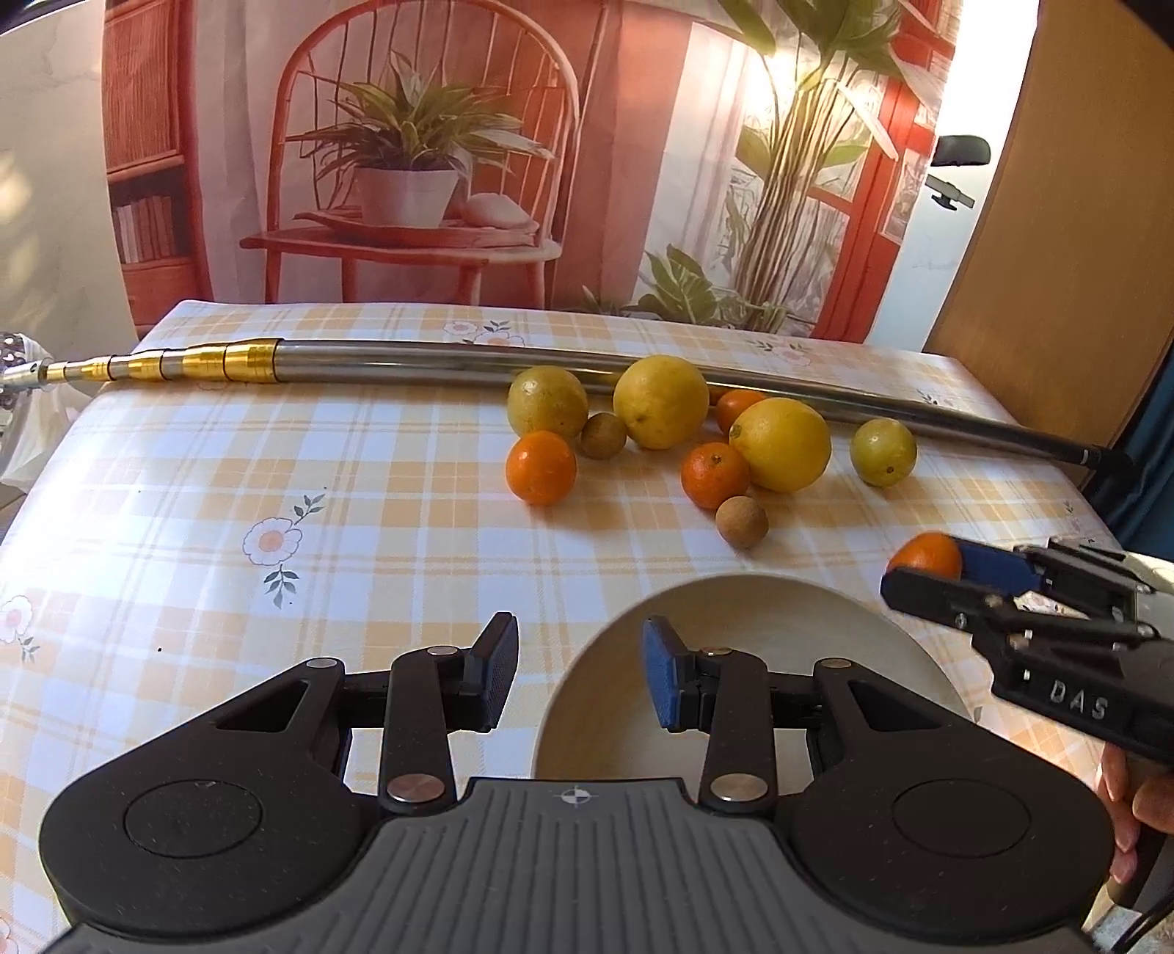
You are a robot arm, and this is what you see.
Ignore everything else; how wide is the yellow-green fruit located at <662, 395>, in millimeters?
54

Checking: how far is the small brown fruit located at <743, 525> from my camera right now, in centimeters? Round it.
27

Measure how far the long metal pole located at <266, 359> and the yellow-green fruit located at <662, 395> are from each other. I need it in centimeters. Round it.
25

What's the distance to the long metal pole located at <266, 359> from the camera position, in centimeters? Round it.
31

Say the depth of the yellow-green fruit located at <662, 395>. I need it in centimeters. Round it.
30

